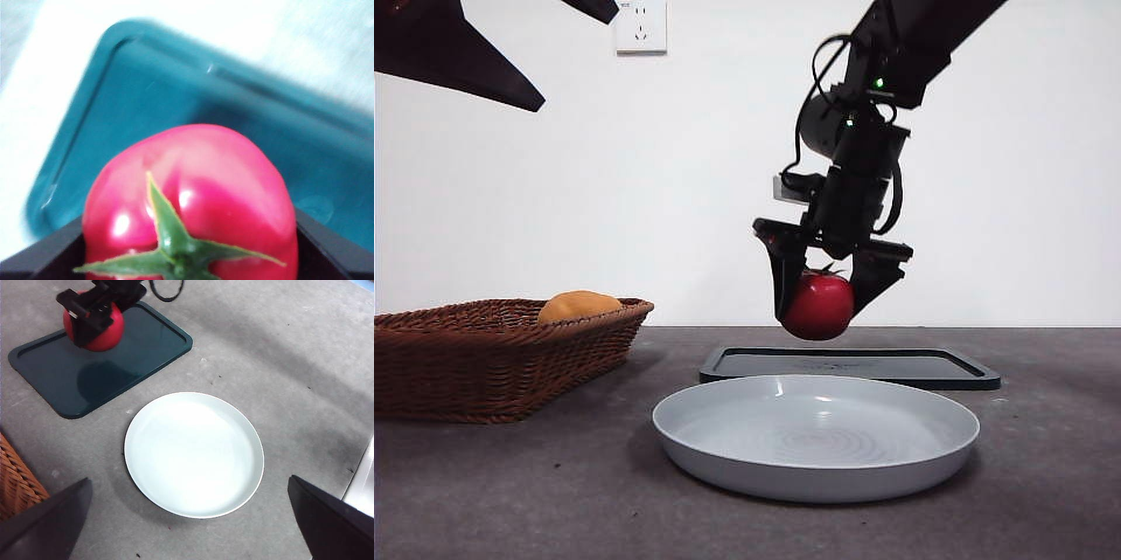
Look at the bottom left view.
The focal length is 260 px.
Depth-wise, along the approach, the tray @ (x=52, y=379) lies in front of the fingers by 28.1 centimetres.
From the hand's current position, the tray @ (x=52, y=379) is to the left.
